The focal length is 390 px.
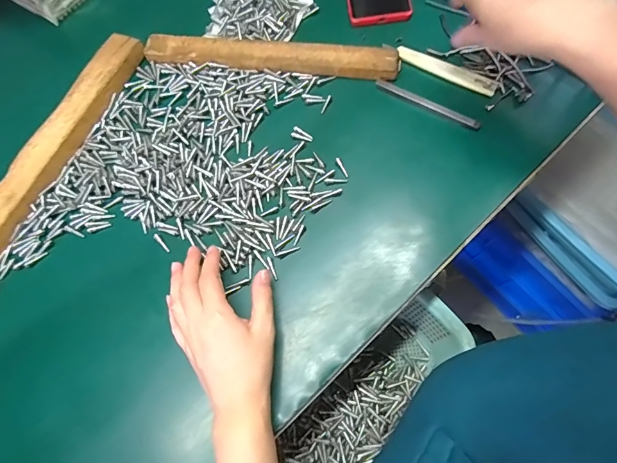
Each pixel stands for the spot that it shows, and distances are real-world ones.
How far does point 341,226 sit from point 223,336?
0.163 metres

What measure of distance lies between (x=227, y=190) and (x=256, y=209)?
0.130ft

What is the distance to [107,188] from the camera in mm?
432

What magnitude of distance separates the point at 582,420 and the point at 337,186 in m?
0.287

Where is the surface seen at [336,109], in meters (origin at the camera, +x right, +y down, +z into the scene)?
(0.032, -0.139, 0.451)

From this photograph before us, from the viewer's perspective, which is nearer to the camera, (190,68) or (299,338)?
(299,338)

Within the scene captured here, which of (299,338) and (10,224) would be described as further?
(10,224)

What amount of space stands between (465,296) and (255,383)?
36.36 inches

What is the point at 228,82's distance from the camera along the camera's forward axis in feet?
1.521

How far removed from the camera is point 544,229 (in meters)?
0.740

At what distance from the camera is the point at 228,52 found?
46.8 centimetres

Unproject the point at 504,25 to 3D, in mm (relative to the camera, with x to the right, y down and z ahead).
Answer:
(164, -173, 329)

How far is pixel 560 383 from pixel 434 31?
1.441 feet

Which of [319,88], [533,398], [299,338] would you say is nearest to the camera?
[533,398]

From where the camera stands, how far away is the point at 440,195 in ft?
1.355

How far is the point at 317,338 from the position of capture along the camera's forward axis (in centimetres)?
37.0

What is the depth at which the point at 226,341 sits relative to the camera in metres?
0.321

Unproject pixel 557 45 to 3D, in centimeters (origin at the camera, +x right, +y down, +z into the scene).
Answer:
(19.5, -14.5, 30.7)

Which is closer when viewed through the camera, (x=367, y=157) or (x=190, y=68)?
(x=367, y=157)

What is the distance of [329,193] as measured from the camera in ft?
1.361

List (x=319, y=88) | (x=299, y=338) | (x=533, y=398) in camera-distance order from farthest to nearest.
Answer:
(x=319, y=88) > (x=299, y=338) > (x=533, y=398)

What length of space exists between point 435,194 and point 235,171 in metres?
0.215

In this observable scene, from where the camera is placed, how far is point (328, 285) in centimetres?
38.8
